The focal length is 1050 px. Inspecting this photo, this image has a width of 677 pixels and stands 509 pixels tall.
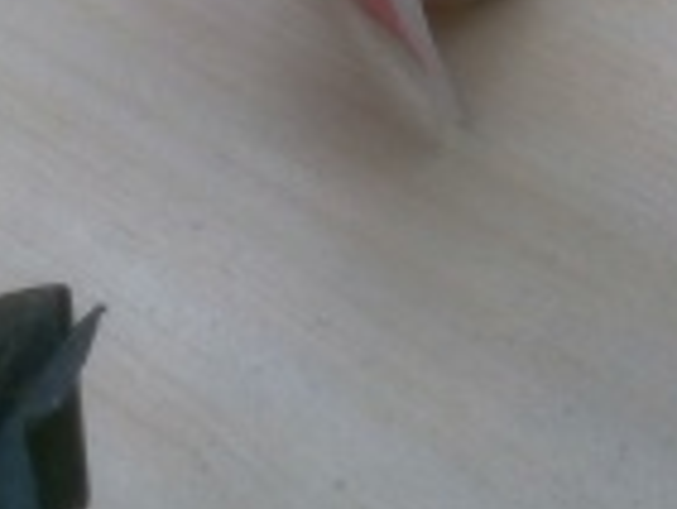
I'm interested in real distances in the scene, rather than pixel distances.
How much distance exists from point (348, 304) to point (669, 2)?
80 mm

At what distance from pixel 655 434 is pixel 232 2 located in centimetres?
10.2

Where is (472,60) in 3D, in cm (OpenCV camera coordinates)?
(2.3, -3.2, 17.4)

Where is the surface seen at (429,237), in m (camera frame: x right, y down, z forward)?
(0.014, -0.003, 0.157)

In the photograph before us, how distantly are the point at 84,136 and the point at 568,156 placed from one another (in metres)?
0.078

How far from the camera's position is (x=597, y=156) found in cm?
16.3

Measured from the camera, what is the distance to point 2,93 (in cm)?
17.6

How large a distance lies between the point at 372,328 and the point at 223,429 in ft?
0.083

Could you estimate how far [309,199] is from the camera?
16.2 cm

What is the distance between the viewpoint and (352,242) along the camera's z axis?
0.517 feet

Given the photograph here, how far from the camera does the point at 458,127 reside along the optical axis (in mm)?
167

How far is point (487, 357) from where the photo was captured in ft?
0.482

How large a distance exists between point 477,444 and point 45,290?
0.227 ft

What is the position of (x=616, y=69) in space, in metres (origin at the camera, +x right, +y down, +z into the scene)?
(0.046, -0.031, 0.171)

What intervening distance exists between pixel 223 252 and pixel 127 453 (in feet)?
0.110

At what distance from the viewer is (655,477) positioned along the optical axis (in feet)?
0.449

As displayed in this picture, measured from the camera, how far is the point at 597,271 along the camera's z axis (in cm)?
15.3

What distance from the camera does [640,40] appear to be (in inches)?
6.86
